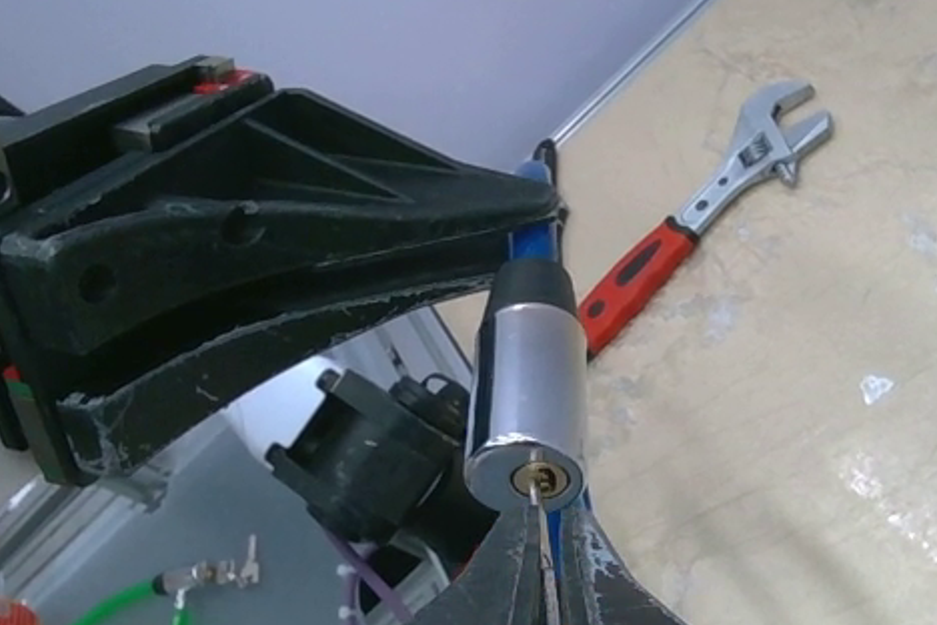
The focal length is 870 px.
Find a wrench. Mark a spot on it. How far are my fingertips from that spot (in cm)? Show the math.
Where the fingertips would meet: at (553, 536), depth: about 14.8 cm
Wrench: at (769, 145), depth: about 55.8 cm
Ahead = object depth - fingertip depth = 55.8 - 14.8 = 41.0 cm
Right of the fingertips: about 13.4 cm
Down from the fingertips: about -17.8 cm
Distance = sqrt(ahead^2 + right^2 + down^2) = sqrt(41.0^2 + 13.4^2 + (-17.8)^2) = 46.7 cm
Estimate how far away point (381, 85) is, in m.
0.666
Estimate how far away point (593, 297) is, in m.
0.579
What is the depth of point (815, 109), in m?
0.570
